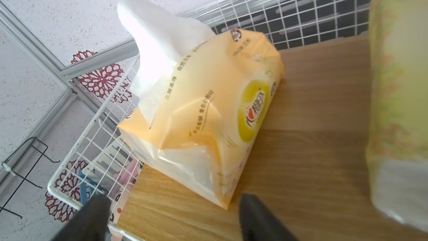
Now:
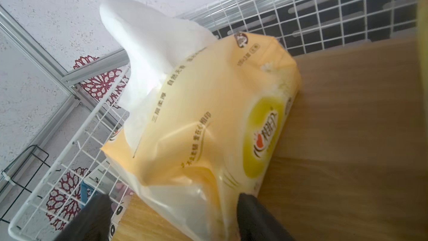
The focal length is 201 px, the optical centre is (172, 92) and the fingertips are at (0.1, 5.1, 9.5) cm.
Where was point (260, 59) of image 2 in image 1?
[251, 50]
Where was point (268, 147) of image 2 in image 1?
[258, 120]
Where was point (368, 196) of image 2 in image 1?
[330, 151]
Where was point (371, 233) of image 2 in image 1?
[330, 176]
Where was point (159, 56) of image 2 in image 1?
[169, 47]
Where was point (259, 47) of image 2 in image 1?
[250, 41]
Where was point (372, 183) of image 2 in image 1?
[333, 143]
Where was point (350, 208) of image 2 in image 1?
[317, 161]
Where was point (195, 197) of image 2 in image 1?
[201, 156]
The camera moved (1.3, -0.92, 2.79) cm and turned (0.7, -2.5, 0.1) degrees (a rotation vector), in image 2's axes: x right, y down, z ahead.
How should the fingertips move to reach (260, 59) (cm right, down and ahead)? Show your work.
Match in image 1: (251, 50)
Lens distortion: small
Without the rotation = (251, 50) rotated by (-0.7, 2.5, -0.1) degrees = (261, 52)
Disparity in y = 52 − 59 = -7 px, too small to triangulate
Depth by eye ≈ 12.7 cm
Right of the camera = (x − centre x) × depth / focal length = (260 − 172) × 12.7 / 201 = 5.6 cm
Down from the camera = (y − centre y) × depth / focal length = (59 − 92) × 12.7 / 201 = -2.1 cm
Offset = (right, down, depth) − fingertips = (5.6, -2.1, 12.7) − (0.1, 5.1, 9.5) = (5.5, -7.2, 3.2) cm
Between the fingers? no
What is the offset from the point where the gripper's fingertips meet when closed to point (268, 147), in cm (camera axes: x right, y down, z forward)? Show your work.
Match in image 1: (258, 120)
Lens distortion: small
Without the rotation = (258, 120) rotated by (-0.7, 2.5, -0.1) degrees = (269, 123)
Disparity in y = 123 − 147 = -24 px
Pixels from centre = 123 − 92 = 31 px
Depth = (focal length × move down − pixels from centre × move ahead) / disparity = (201 × (-0.92) − 31 × 2.79) / (-24) = (-184.92 − 86.49) / (-24) = -271.41 / (-24) = 11.3 cm
Right of the camera ≈ 5.4 cm
Down from the camera ≈ 2.9 cm
Offset = (right, down, depth) − fingertips = (5.4, 2.9, 11.3) − (0.1, 5.1, 9.5) = (5.3, -2.2, 1.8) cm
Between the fingers? no
